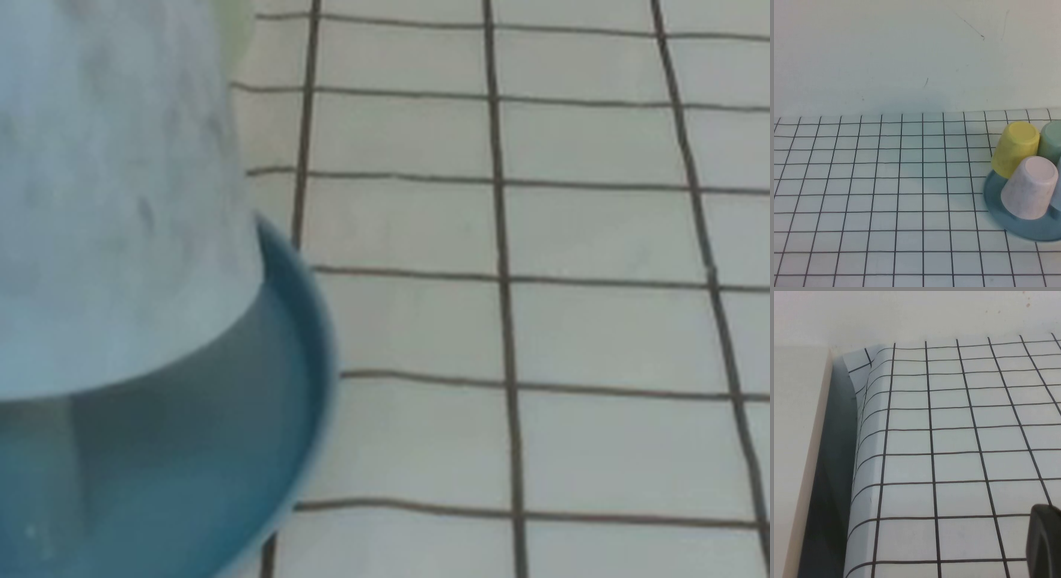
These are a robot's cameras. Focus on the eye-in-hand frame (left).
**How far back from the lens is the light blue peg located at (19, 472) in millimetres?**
328 mm.

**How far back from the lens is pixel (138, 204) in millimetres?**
280 mm.

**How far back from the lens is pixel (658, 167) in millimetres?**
456 mm.

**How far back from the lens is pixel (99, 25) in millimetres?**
267 mm.

